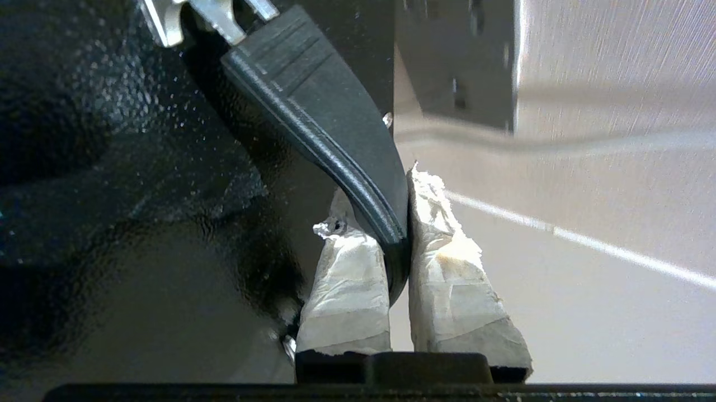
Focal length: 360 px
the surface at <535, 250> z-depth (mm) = 404
